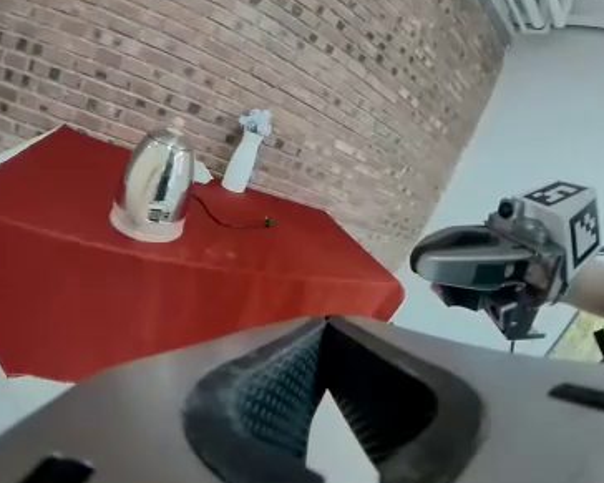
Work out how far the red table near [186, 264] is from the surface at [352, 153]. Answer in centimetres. 99.2
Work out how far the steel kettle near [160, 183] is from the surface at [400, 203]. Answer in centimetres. 143.6
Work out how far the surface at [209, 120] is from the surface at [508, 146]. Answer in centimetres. 182.9
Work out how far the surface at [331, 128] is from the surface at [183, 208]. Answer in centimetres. 82.4
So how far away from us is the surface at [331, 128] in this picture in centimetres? 107.3
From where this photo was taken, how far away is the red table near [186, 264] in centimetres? 48.1
